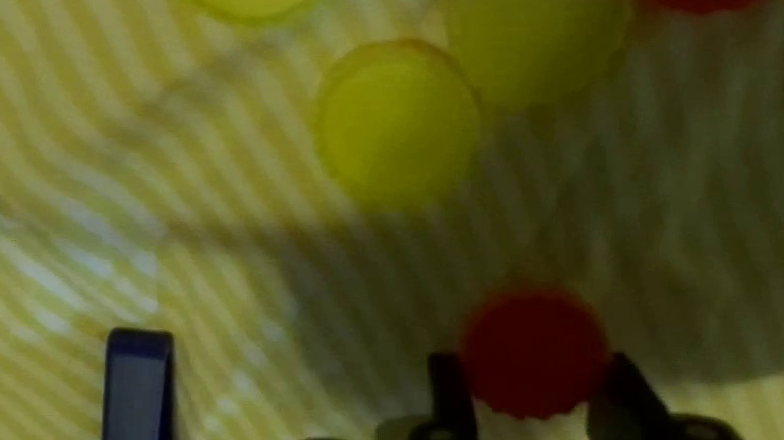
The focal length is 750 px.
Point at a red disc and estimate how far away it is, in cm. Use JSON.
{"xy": [537, 355], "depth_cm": 15.0}
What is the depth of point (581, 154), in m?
0.142
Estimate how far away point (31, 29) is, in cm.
12.9
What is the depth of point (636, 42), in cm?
12.9
